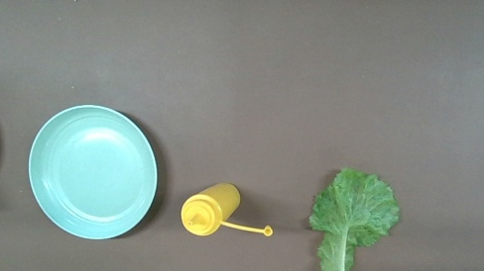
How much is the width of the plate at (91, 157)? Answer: Something like 197mm.
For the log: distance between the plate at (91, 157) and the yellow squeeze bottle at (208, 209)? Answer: My estimate is 261mm.
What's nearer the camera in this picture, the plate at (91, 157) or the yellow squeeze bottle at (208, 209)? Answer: The yellow squeeze bottle, it seems.
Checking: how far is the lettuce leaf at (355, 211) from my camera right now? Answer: Close to 537mm.
